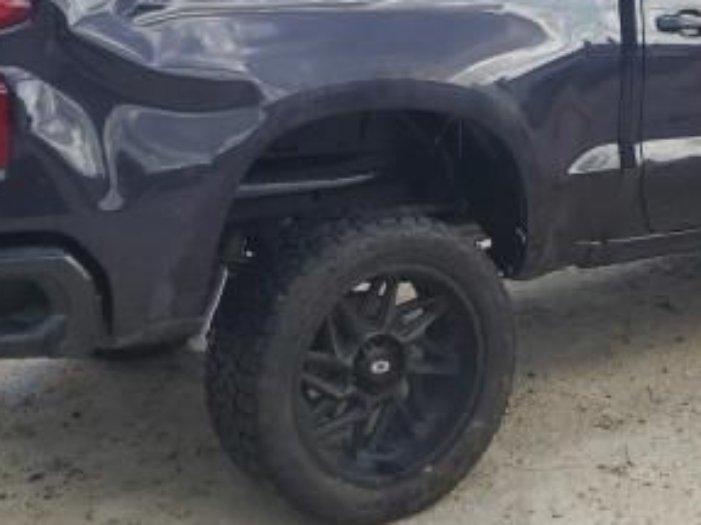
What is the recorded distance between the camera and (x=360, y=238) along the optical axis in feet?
11.0

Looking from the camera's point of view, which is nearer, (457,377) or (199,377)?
(457,377)

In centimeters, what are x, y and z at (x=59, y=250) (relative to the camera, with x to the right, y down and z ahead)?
(-67, -3, 302)

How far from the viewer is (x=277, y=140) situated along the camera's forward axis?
3421 mm

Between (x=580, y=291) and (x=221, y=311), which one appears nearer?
(x=221, y=311)

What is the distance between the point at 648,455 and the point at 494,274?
810 mm

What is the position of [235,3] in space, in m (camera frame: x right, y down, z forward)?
(-0.28, -0.64, 3.14)

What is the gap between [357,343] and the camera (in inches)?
136

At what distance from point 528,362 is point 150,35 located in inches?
90.6

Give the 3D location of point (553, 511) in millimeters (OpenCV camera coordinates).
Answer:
(564, 690, 3525)

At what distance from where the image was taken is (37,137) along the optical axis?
294 centimetres

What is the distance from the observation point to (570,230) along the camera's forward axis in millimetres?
3809

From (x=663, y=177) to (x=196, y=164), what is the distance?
1571mm

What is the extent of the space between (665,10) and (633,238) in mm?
727

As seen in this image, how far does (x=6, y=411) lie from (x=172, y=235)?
67.5 inches

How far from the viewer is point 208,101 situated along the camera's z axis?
3101mm

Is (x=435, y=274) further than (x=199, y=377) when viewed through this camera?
No

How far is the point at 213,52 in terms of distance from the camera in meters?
3.09

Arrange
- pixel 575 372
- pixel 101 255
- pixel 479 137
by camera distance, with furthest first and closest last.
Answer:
1. pixel 575 372
2. pixel 479 137
3. pixel 101 255

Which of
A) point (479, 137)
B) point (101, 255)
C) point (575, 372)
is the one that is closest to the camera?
point (101, 255)

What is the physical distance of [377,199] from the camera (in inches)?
150

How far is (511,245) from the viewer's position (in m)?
3.86

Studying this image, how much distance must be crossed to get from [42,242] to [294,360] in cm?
68
